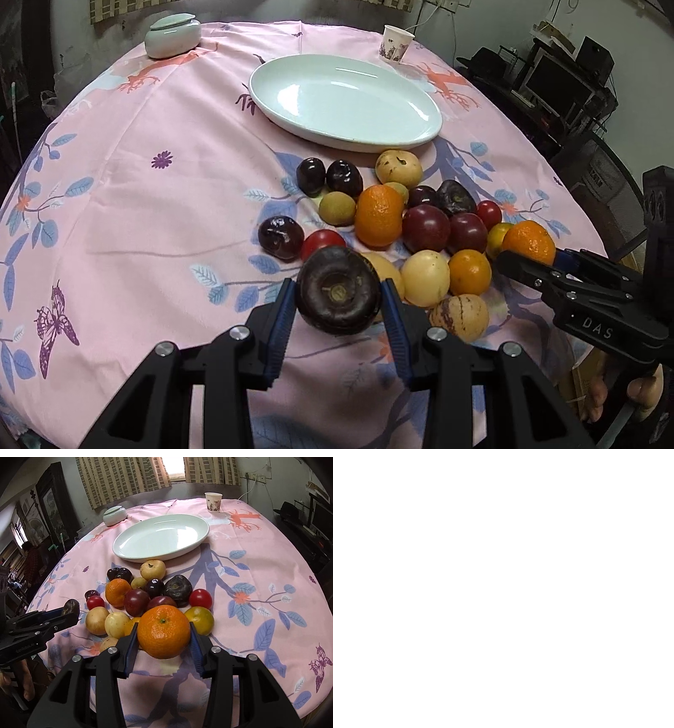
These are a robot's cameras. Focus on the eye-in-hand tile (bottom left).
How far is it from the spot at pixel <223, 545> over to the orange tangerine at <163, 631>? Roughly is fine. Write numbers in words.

Twenty-six centimetres

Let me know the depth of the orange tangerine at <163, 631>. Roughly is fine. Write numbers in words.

Nine centimetres

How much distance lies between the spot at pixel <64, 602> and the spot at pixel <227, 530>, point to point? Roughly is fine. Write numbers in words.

Forty-eight centimetres

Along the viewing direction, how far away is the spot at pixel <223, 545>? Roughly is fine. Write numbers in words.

Twenty-six centimetres

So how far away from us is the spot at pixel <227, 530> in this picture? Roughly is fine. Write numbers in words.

Thirty centimetres

